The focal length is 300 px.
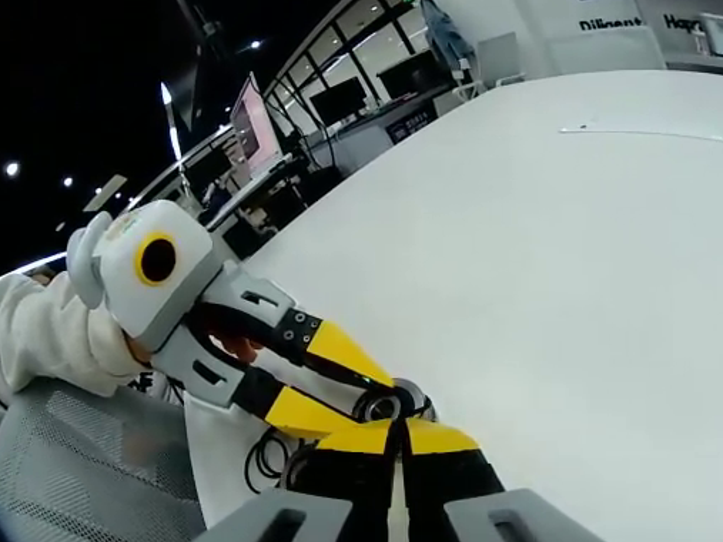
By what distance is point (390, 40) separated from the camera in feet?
9.74

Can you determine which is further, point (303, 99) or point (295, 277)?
point (303, 99)

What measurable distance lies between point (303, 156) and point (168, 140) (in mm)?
4687

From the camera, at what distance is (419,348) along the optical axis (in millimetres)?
179

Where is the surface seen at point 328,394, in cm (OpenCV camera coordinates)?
(-2.3, 8.2, 18.9)

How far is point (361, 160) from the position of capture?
2334 mm

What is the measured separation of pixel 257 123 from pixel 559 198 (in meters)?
0.73

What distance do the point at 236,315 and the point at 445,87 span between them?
8.061ft

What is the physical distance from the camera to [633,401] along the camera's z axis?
0.263ft

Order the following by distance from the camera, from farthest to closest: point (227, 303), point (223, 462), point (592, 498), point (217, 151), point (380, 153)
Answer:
point (217, 151) → point (380, 153) → point (223, 462) → point (227, 303) → point (592, 498)

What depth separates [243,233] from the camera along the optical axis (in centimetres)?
359.2

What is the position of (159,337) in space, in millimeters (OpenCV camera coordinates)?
(-102, 32, 124)

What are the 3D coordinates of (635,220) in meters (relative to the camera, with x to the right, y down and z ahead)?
(0.193, -0.038, 0.147)

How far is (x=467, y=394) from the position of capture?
5.41 inches

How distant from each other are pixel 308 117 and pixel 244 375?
4.62 meters

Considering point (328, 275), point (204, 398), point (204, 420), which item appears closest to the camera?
point (204, 398)

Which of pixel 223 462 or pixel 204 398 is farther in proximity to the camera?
pixel 223 462

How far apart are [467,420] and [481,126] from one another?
55.6cm

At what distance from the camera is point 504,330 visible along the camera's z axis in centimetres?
15.4

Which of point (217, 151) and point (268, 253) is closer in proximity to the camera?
point (268, 253)

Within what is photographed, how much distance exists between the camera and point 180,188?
430.2cm

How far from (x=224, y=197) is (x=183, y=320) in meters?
3.97

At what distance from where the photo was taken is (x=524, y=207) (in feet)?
0.77
